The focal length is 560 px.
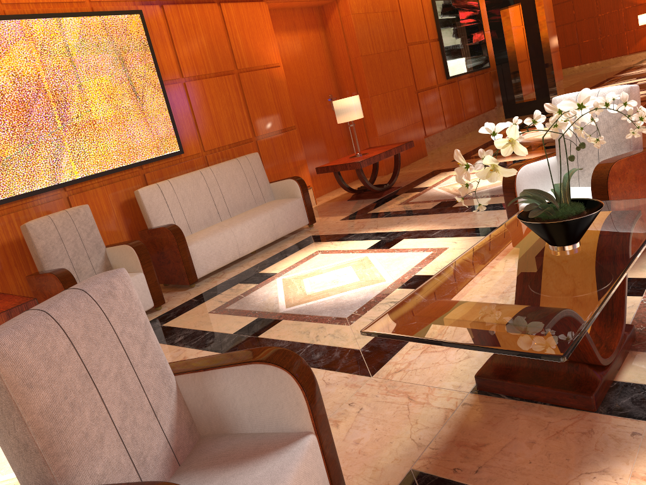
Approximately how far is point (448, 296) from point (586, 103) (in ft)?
3.11

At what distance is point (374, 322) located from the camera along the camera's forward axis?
2048mm

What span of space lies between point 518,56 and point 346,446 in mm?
12936

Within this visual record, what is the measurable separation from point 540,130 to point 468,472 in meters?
1.33

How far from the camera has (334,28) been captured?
823 centimetres

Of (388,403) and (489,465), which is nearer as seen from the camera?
(489,465)

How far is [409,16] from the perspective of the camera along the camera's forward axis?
9.52 m

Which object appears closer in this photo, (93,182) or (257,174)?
(93,182)

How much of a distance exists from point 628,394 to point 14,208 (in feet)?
14.8

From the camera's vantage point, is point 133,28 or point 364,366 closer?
point 364,366

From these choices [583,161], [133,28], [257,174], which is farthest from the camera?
[257,174]

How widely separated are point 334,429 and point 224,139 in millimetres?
4501

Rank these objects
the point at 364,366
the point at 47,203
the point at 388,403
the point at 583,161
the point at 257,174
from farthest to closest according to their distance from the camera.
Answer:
the point at 257,174 > the point at 47,203 > the point at 583,161 > the point at 364,366 > the point at 388,403

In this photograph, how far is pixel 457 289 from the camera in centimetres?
216

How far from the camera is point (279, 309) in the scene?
3882mm

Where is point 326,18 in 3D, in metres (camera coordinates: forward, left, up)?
(8.26, -0.05, 2.97)

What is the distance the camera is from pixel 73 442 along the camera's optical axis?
1.39 meters

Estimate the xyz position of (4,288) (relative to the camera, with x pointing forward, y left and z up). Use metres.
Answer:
(4.48, 2.56, -0.55)

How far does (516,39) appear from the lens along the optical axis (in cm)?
1324

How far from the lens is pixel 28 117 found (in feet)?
15.2

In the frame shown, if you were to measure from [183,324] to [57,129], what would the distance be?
214cm

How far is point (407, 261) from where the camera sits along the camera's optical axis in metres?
4.22

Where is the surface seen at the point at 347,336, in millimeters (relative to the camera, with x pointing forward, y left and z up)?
(3185, -138, -661)
